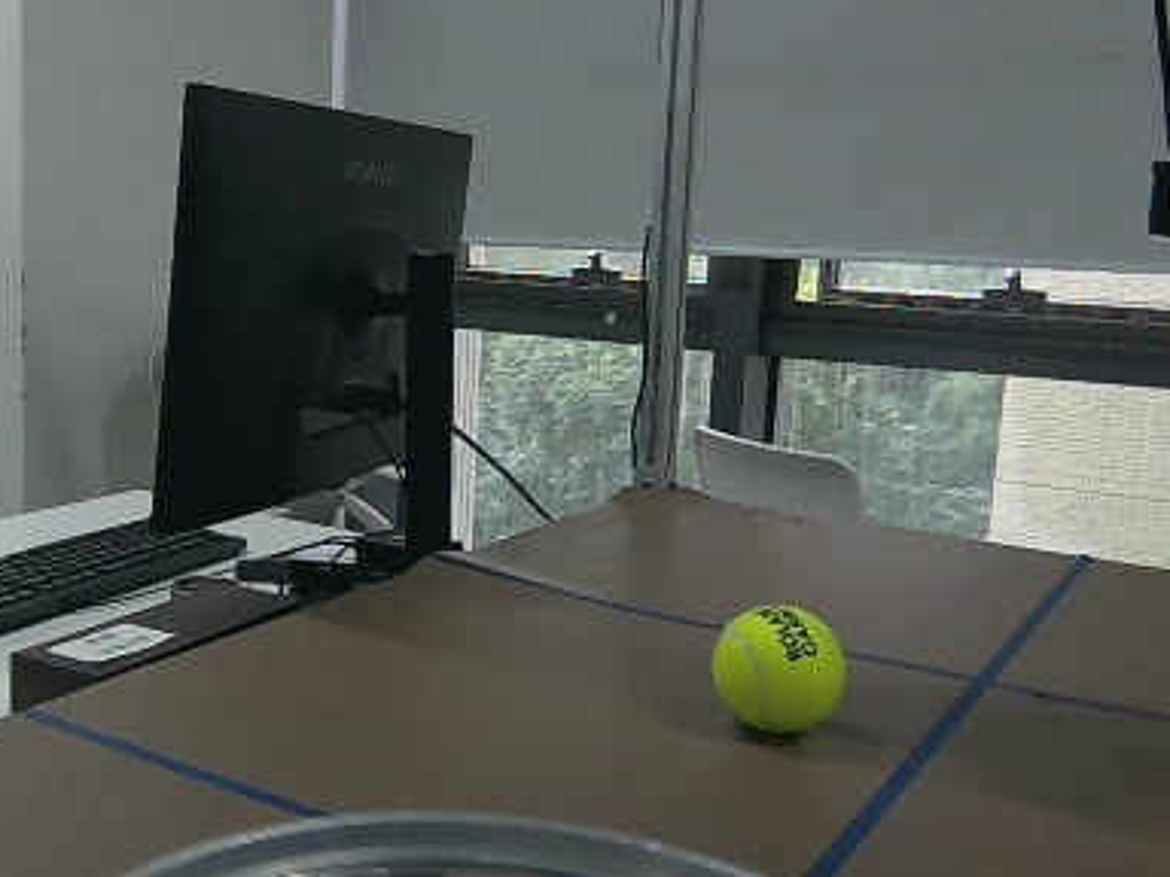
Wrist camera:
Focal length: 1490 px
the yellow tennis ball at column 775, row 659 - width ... 2.7 in
